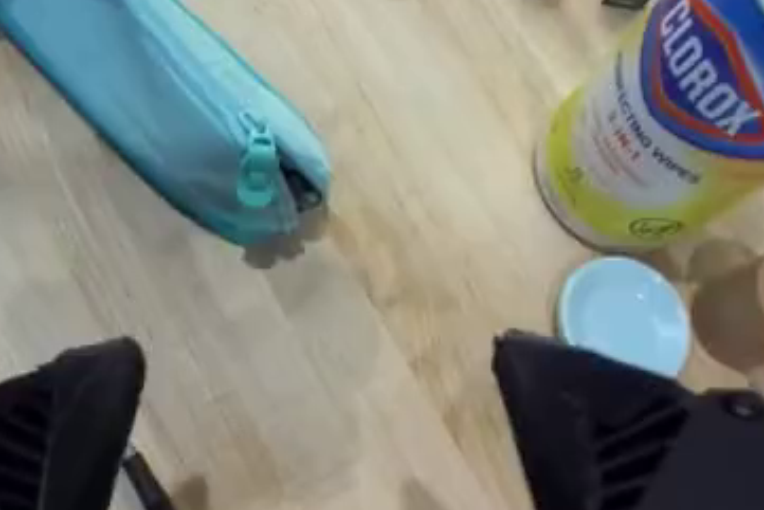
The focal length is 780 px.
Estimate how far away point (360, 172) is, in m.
0.453
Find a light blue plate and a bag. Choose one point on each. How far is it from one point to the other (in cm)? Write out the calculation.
Light blue plate: at (623, 307), depth ~ 44.4 cm
Bag: at (170, 96), depth ~ 35.6 cm
Offset in the image plane ~ 26.2 cm
Depth offset = 44.4 - 35.6 = 8.8 cm
Distance = sqrt(offset in the image plane**2 + depth offset**2) = sqrt(26.2**2 + 8.8**2) = 27.6 cm
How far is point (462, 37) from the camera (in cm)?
49.2
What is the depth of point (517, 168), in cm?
47.2
